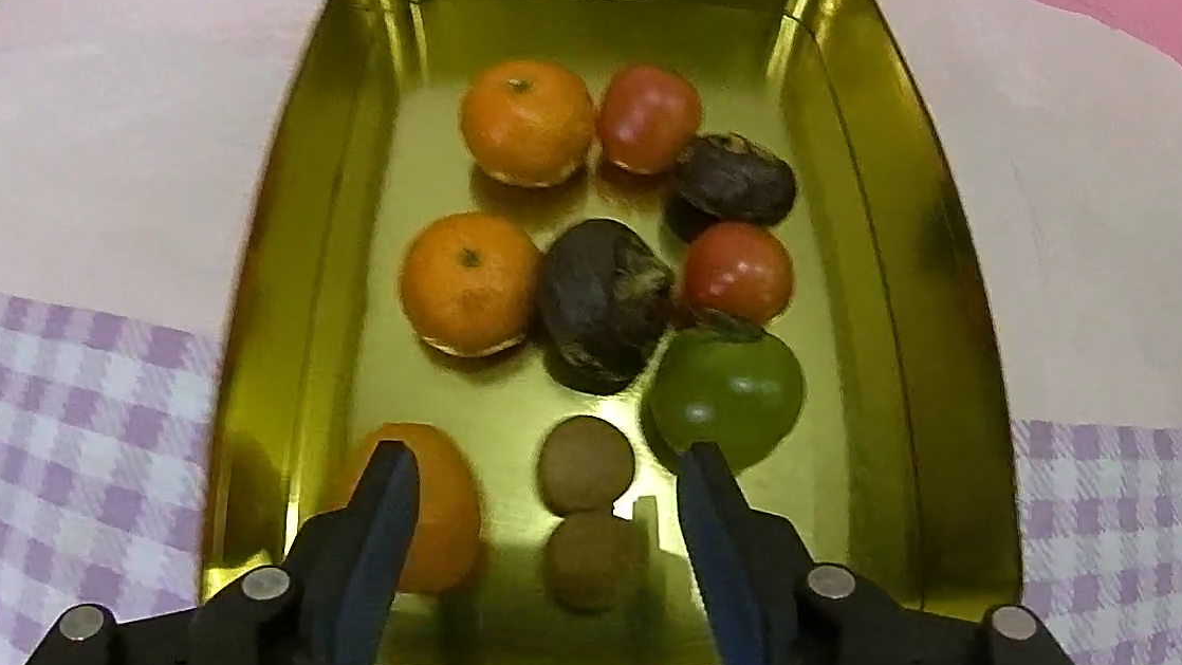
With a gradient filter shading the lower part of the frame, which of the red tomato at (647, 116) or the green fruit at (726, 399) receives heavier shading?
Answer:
The green fruit.
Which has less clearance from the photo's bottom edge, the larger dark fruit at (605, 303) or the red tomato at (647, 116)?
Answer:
The larger dark fruit.
